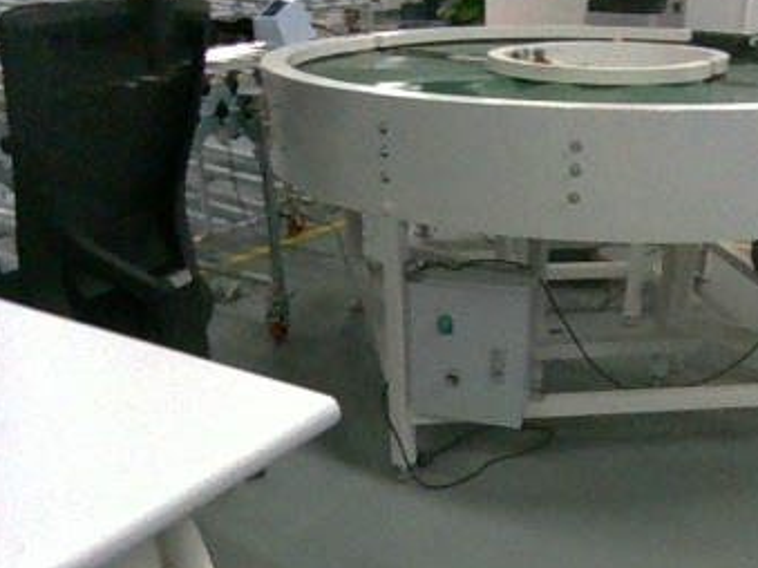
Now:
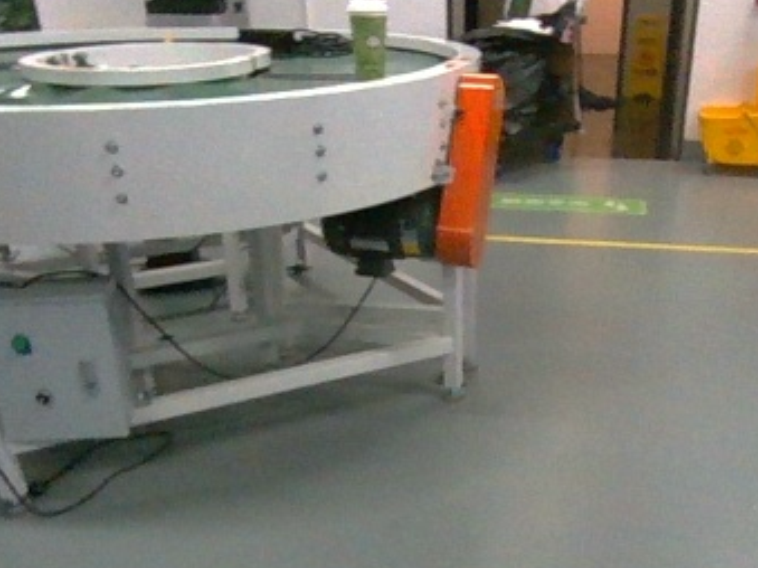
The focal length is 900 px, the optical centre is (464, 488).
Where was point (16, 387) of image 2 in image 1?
[431, 364]
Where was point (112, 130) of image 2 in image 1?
[580, 129]
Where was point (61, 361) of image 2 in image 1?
[476, 345]
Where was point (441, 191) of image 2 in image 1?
out of view
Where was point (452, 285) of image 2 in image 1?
out of view
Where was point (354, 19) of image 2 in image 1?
out of view
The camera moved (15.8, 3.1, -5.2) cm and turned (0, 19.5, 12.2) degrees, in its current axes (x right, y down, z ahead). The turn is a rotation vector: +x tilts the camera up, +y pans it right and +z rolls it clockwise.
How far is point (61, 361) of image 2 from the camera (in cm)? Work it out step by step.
In image 1: (476, 345)
Lens distortion: small
Corrected for the turn = (476, 345) rotated by (0, -19.5, -12.2) degrees = (128, 371)
Disparity in x = 128 - 61 = 67 px
Pixels from centre = 128 - 464 = -336 px
Depth = (focal length * move right - pixels from centre * move ahead) / disparity = (900 * 15.8 - (-336) * (-5.2)) / 67 = (14220 - 1747.2) / 67 = 12472.8 / 67 = 186.2 cm
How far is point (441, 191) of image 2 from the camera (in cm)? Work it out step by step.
In image 1: out of view, so can't triangulate
Estimated depth ~ 209.0 cm
